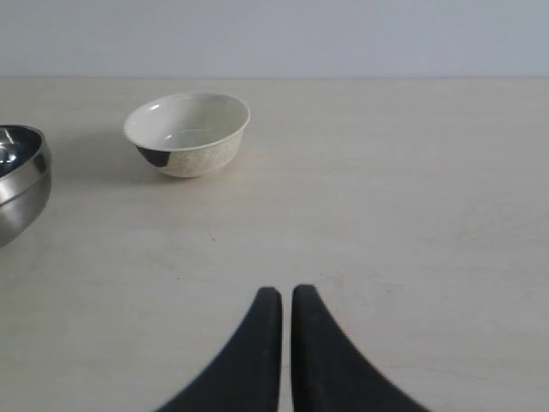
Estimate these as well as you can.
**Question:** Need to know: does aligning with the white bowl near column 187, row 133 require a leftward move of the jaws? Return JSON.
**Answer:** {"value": true}

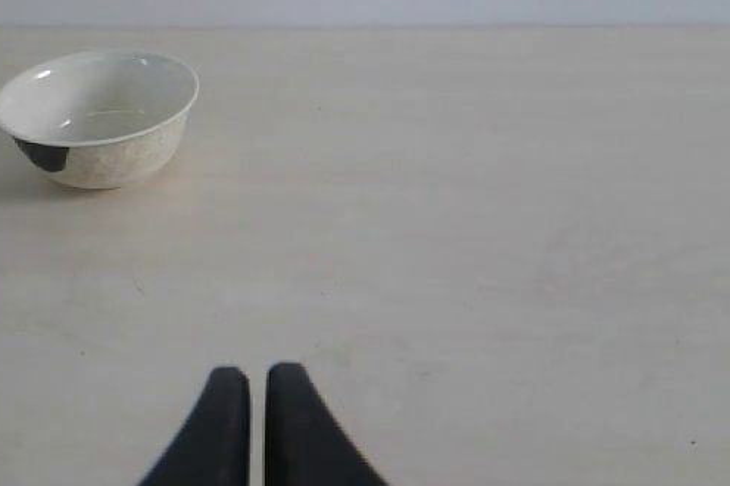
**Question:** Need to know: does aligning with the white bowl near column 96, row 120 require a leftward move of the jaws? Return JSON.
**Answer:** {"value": true}

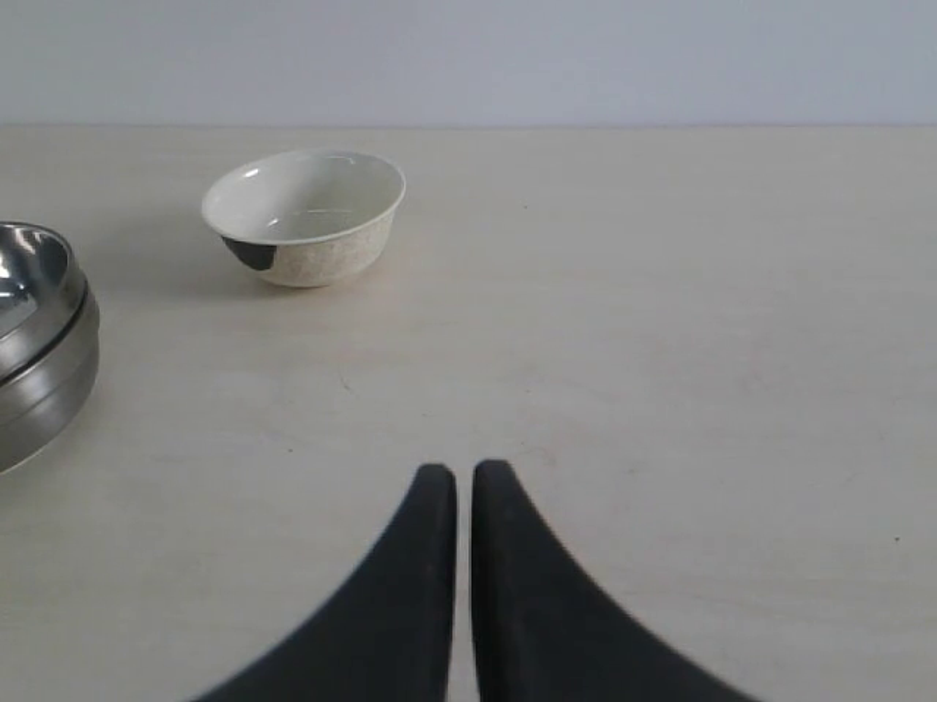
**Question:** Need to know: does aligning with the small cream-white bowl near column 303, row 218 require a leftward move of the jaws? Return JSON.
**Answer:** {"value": true}

